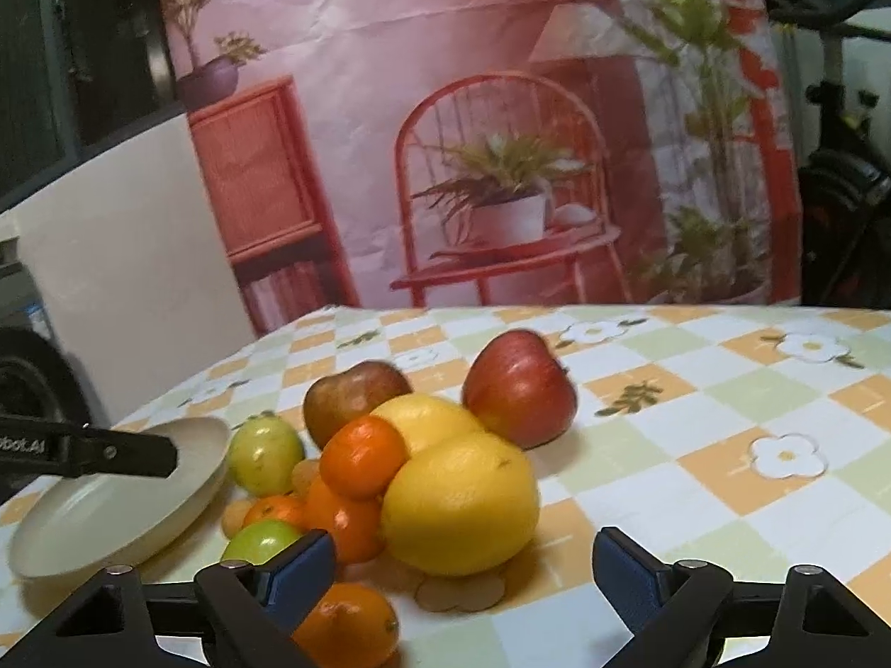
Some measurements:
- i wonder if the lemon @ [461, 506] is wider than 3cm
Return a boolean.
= True
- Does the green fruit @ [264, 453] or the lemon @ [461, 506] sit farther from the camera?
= green fruit
